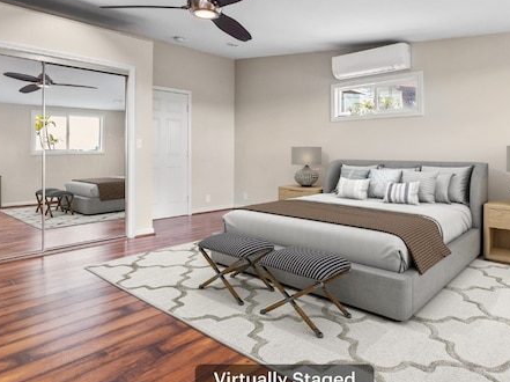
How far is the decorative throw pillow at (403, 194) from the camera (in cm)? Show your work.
Endpoints: (384, 193), (418, 193)
True size ~ 37.9 cm
Size in pixels = 418 - 384 = 34 px
Focal length ~ 380 px
Distance = focal length * true size / size in pixels = 380 * 37.9 / 34 = 423.6 cm
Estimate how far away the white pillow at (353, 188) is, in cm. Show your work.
Endpoints: (336, 187), (368, 189)
True size ~ 38.6 cm
Size in pixels = sqrt((368 - 336)**2 + (189 - 187)**2) = 32 px
Distance = focal length * true size / size in pixels = 380 * 38.6 / 32 = 458.4 cm
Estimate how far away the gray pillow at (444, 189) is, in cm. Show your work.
Endpoints: (445, 172), (441, 203)
True size ~ 35.0 cm
Size in pixels = sqrt((445 - 441)**2 + (203 - 172)**2) = 31 px
Distance = focal length * true size / size in pixels = 380 * 35.0 / 31 = 429.0 cm
